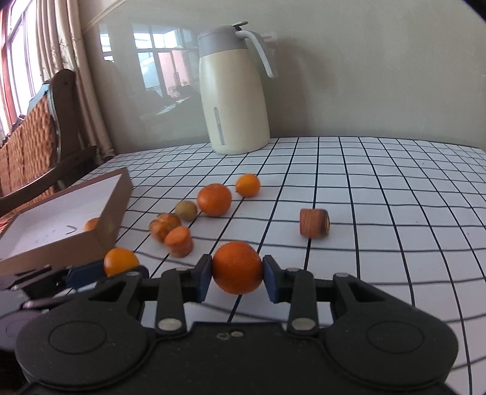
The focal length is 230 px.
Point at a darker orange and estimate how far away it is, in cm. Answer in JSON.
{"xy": [237, 267], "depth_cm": 12.3}
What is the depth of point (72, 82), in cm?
57.4
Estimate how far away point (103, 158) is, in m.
0.746
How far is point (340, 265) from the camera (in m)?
0.179
